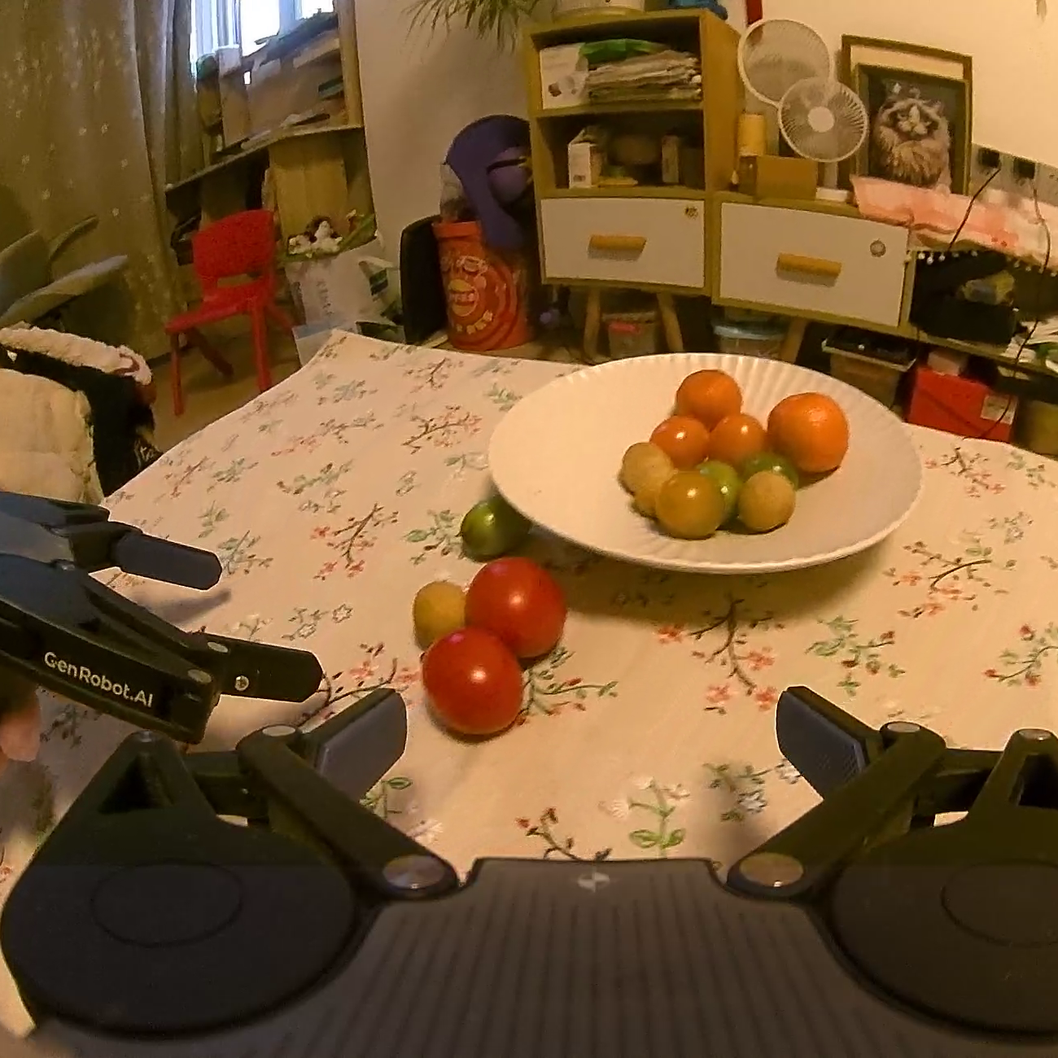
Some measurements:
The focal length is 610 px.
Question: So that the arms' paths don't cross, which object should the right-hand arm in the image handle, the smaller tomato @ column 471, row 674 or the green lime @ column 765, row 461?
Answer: The green lime

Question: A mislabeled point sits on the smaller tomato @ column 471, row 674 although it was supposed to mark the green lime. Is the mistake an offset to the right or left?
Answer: Left

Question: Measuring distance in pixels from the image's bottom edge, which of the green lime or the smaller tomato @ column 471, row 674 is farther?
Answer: The green lime

